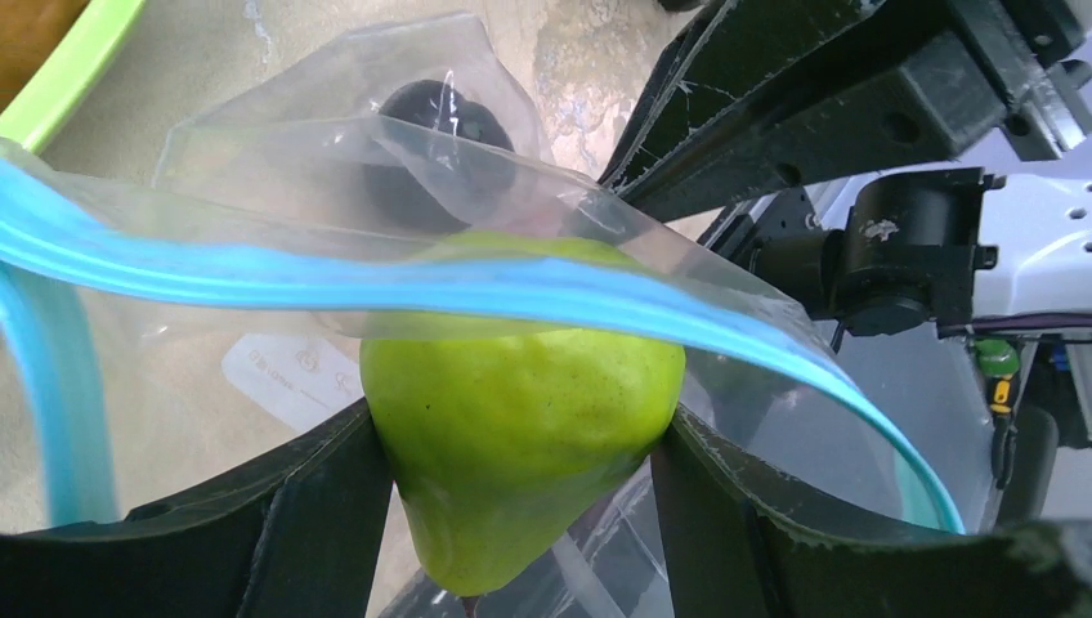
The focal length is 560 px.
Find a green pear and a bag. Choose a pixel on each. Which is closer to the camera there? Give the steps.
Green pear: pixel (520, 417), depth ≈ 10.3 cm
Bag: pixel (198, 290), depth ≈ 7.9 cm
Comparison: 7.9 < 10.3
Answer: bag
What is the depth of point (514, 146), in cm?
29.9
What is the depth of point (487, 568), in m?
0.131
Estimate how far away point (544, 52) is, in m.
0.318
